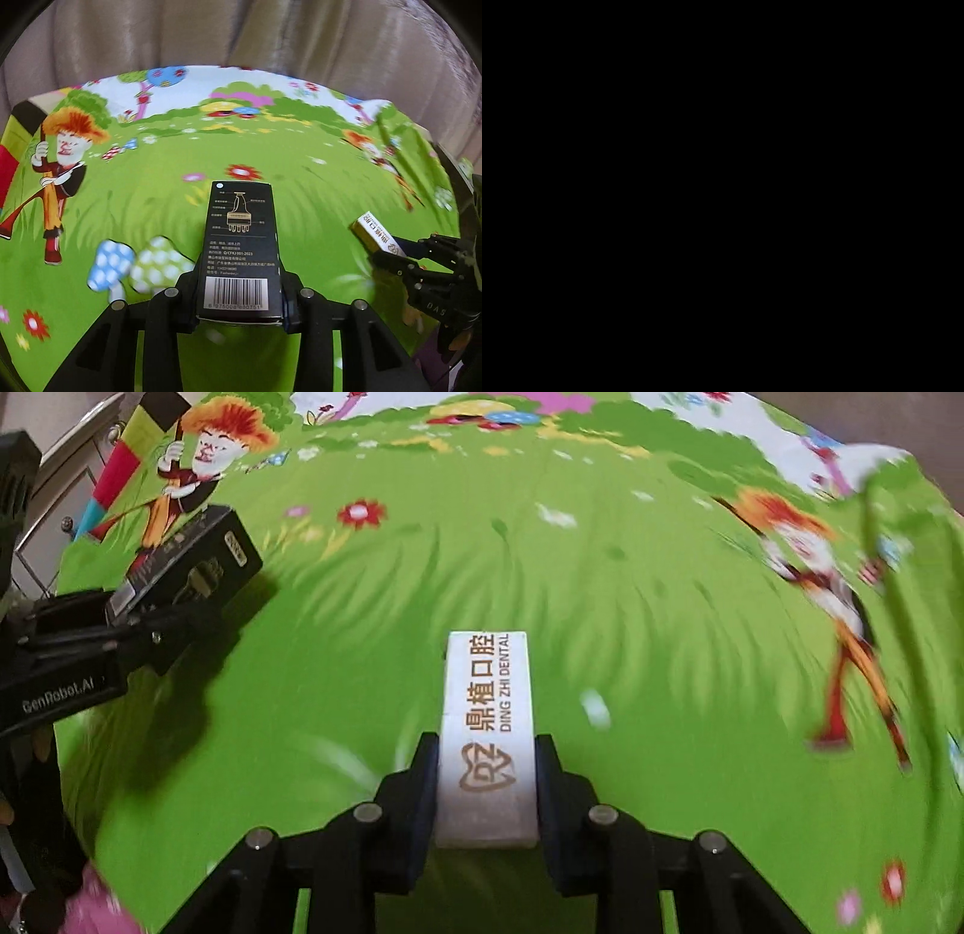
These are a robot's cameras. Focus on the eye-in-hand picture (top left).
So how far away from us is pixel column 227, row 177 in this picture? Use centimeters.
Approx. 21 cm
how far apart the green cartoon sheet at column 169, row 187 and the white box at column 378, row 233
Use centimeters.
Approx. 23 cm
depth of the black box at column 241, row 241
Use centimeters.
Approx. 9 cm
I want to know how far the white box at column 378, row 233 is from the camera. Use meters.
Approx. 0.16 m
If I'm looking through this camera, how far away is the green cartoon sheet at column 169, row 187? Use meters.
Approx. 0.19 m
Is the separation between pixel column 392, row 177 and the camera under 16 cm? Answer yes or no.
No
